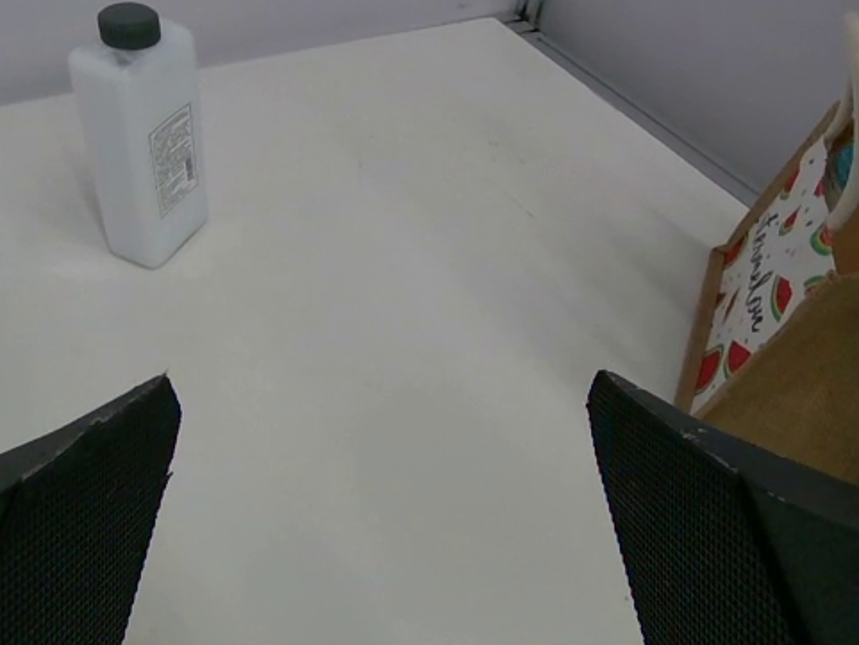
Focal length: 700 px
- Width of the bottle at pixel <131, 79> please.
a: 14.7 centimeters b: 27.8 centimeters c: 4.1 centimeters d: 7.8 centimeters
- d: 7.8 centimeters
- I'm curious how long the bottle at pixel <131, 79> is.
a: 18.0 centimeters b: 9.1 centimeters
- a: 18.0 centimeters
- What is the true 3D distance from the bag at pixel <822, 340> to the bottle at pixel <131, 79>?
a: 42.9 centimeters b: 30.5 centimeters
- a: 42.9 centimeters
